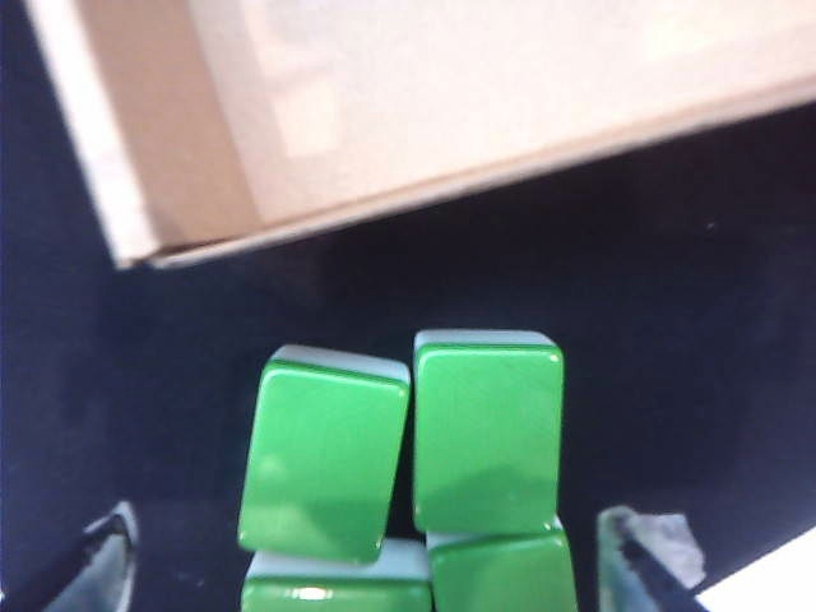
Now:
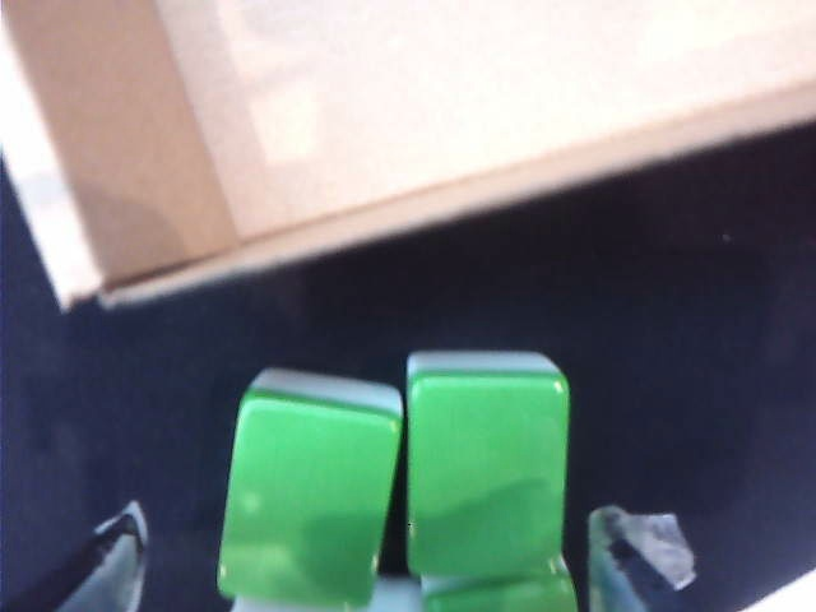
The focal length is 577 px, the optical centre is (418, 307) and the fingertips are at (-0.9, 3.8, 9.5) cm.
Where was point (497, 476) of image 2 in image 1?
[497, 441]
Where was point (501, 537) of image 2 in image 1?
[501, 497]
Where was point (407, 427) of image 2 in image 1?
[414, 397]
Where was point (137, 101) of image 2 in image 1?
[178, 97]
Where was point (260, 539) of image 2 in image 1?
[278, 499]
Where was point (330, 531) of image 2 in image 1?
[342, 491]
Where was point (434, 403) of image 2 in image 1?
[439, 372]
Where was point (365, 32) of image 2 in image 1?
[379, 37]
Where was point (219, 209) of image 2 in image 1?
[245, 197]
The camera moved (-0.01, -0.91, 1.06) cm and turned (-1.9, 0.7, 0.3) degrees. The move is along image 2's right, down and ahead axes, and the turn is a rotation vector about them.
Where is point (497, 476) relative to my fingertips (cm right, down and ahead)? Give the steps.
Same point in image 1: (497, 441)
Lens distortion: small
Without the rotation = (497, 441) rotated by (1.9, -0.7, -0.3) degrees = (490, 420)
Parallax in y = 420 - 476 = -56 px
Pixels from centre = 420 - 307 = 113 px
Depth = (focal length * move down - pixels from centre * move ahead) / parallax = (577 * (-0.91) - 113 * 1.06) / (-56) = (-525.07 - 119.78) / (-56) = -644.85 / (-56) = 11.5 cm
Right of the camera = (x - centre x) * depth / focal length = (497 - 418) * 11.5 / 577 = 1.6 cm
Down from the camera = (y - centre y) * depth / focal length = (476 - 307) * 11.5 / 577 = 3.4 cm
From the fingertips = (right, down, depth) - fingertips = (1.6, 3.4, 11.5) - (-0.9, 3.8, 9.5) = (2.5, -0.4, 2.0) cm
If I closed now, would that point be between the fingertips? no
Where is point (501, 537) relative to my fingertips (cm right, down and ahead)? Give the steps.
Same point in image 1: (501, 497)
Lens distortion: small
Without the rotation = (501, 497) rotated by (1.9, -0.7, -0.3) degrees = (494, 475)
Parallax in y = 475 - 537 = -62 px
Pixels from centre = 475 - 307 = 168 px
Depth = (focal length * move down - pixels from centre * move ahead) / parallax = (577 * (-0.91) - 168 * 1.06) / (-62) = (-525.07 - 178.08) / (-62) = -703.15 / (-62) = 11.3 cm
Right of the camera = (x - centre x) * depth / focal length = (501 - 418) * 11.3 / 577 = 1.6 cm
Down from the camera = (y - centre y) * depth / focal length = (537 - 307) * 11.3 / 577 = 4.5 cm
From the fingertips = (right, down, depth) - fingertips = (1.6, 4.5, 11.3) - (-0.9, 3.8, 9.5) = (2.5, 0.7, 1.8) cm
If I closed now, would that point be between the fingertips? maybe
